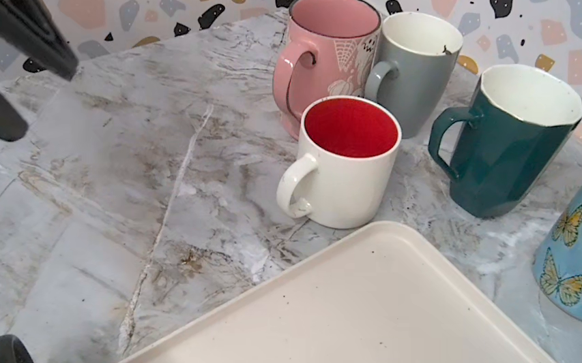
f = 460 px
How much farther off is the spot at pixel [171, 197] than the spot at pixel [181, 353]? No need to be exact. 5 inches
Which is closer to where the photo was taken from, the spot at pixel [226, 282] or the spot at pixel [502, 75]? the spot at pixel [226, 282]
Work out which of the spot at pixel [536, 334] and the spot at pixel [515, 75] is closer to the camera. the spot at pixel [536, 334]
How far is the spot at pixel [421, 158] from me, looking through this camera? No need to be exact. 20 inches
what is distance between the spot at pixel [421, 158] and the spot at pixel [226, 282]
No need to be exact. 10 inches
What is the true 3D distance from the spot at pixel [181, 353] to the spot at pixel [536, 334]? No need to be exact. 11 inches
